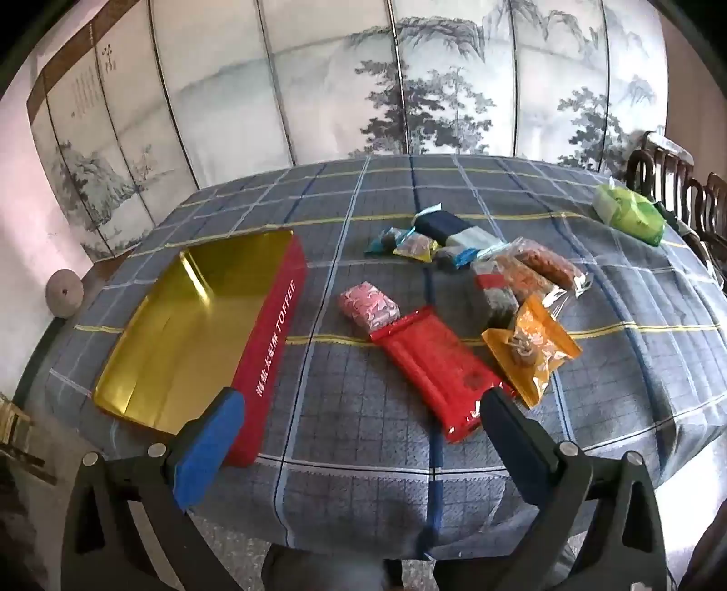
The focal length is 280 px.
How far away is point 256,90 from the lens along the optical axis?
0.822 m

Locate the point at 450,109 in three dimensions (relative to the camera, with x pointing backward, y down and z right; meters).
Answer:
(-0.849, -0.779, 0.344)

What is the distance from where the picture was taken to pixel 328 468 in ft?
0.531

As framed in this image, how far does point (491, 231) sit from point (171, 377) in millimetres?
416

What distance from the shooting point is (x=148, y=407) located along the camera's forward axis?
0.207 metres

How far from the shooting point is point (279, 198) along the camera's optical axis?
0.498 m

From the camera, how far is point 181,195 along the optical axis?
3.745ft

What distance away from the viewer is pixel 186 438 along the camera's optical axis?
0.217 ft

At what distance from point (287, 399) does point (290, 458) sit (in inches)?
1.94

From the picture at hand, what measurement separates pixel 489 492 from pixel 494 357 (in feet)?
0.348

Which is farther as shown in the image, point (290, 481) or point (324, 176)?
point (324, 176)

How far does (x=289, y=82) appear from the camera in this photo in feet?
2.656

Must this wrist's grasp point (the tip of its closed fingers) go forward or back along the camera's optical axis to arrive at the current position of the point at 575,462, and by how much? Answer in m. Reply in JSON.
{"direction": "back", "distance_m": 0.078}

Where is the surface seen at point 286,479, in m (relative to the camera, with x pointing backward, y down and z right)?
(-0.159, 0.115, -0.051)

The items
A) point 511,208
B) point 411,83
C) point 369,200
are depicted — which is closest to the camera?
point 511,208

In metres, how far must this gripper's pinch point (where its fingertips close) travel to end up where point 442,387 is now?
0.077

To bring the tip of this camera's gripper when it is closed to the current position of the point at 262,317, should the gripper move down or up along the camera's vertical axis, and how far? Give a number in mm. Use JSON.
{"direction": "up", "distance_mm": 29}

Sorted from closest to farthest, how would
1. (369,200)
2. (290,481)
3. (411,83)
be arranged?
1. (290,481)
2. (369,200)
3. (411,83)

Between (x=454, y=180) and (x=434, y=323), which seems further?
(x=454, y=180)

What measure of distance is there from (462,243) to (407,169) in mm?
323

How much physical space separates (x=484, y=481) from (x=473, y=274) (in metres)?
0.168

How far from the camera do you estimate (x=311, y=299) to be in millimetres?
281

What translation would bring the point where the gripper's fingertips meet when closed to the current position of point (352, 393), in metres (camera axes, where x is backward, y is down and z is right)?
(-0.070, 0.028, -0.007)

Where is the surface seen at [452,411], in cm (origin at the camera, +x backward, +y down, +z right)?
(-16.8, 6.7, 5.9)

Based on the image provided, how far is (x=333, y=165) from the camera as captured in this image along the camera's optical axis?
0.606 metres

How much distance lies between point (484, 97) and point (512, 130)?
0.650 ft

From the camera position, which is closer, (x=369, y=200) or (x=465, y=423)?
(x=465, y=423)
